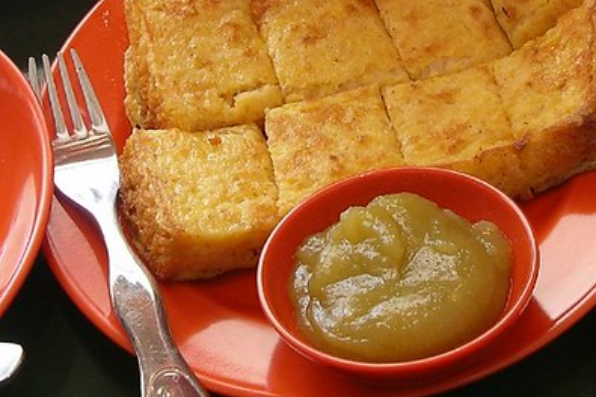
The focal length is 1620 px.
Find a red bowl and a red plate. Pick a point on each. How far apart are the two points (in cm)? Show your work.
Red bowl: at (365, 190), depth ≈ 48.3 cm
Red plate: at (230, 302), depth ≈ 48.4 cm
Difference across the image ≈ 5.3 cm
Depth difference = 48.4 - 48.3 = 0.1 cm
Straight-line distance = √(difference across the image² + depth difference²) = √(5.3² + 0.1²) = 5.3 cm
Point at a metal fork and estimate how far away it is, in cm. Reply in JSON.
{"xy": [133, 295], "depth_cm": 47.0}
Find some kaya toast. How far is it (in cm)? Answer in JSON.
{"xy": [420, 116], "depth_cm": 51.7}
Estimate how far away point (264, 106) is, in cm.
53.0
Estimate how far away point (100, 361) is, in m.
0.49
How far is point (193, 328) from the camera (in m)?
0.47
